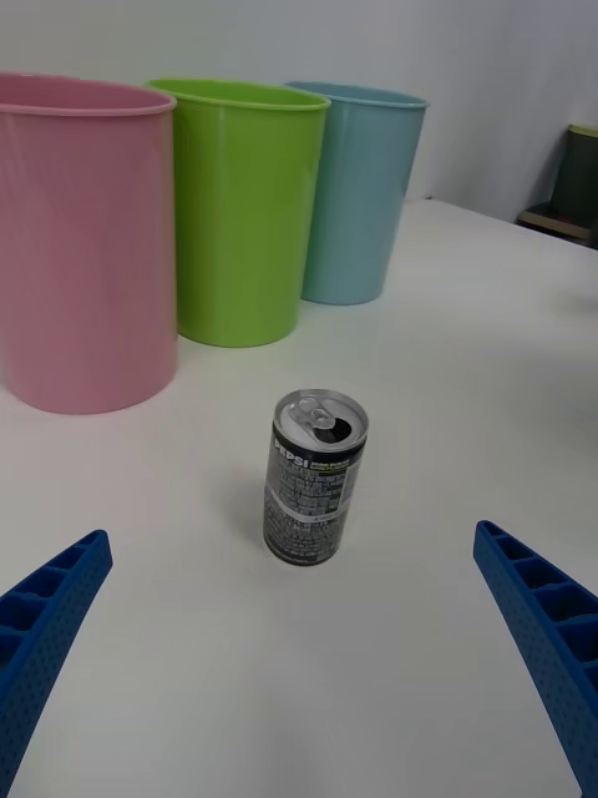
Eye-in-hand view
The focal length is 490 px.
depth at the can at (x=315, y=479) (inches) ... 10.2
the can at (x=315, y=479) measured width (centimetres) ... 5.1
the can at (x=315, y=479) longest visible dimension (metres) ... 0.110
